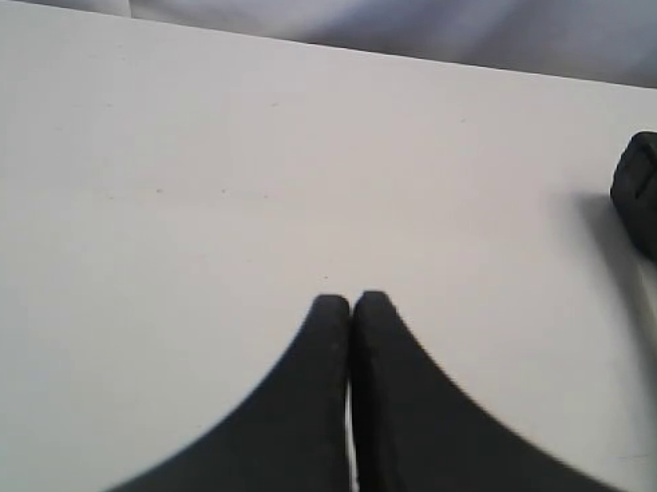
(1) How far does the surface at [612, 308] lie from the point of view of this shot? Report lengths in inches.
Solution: 15.6 inches.
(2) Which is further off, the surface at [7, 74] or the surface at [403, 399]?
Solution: The surface at [7, 74].
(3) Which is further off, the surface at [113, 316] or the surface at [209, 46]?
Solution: The surface at [209, 46].
